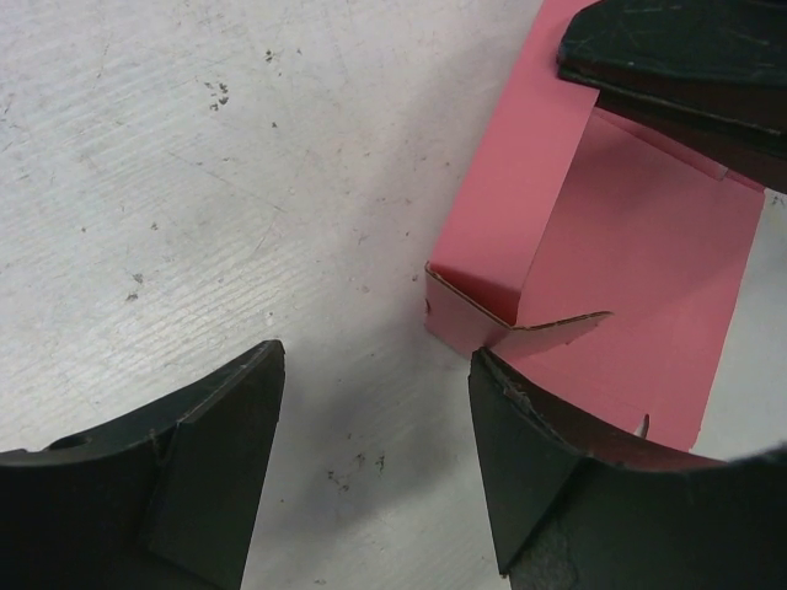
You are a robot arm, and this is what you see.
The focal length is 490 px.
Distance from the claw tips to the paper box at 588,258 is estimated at 111 mm.
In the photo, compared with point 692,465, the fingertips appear higher.
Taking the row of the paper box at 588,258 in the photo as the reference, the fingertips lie below it.
